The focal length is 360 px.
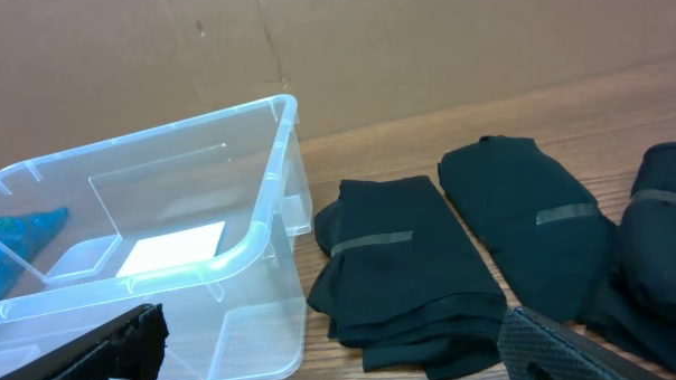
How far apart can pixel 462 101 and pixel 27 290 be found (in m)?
0.66

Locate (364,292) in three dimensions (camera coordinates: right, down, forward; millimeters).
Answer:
(20, 79, 279)

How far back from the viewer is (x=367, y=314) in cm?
26.3

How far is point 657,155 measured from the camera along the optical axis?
12.17 inches

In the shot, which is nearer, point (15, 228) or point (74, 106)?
point (15, 228)

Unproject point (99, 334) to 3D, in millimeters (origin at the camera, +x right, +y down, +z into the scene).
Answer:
(-48, 29, 71)

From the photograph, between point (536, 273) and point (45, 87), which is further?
point (45, 87)

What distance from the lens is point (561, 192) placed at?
0.33 meters

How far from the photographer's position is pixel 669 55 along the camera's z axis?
56.4 cm

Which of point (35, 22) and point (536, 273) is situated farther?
point (35, 22)

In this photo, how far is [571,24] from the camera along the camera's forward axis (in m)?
0.54

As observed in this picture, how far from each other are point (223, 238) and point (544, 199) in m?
0.35

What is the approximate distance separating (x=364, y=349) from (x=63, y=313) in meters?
0.20

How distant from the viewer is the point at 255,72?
585 mm

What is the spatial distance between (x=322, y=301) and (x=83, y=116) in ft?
1.93

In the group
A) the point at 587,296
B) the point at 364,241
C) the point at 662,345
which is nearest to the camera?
the point at 662,345

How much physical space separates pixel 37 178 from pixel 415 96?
1.805 ft

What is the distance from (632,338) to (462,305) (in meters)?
0.10

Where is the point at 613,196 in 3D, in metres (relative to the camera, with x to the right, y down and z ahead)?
(0.261, 0.006, 0.344)

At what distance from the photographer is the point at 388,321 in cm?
25.8

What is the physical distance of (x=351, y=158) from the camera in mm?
538

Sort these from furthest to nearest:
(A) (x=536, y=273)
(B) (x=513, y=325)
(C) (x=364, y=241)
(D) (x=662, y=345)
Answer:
(C) (x=364, y=241), (A) (x=536, y=273), (D) (x=662, y=345), (B) (x=513, y=325)

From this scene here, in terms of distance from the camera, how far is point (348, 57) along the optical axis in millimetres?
572
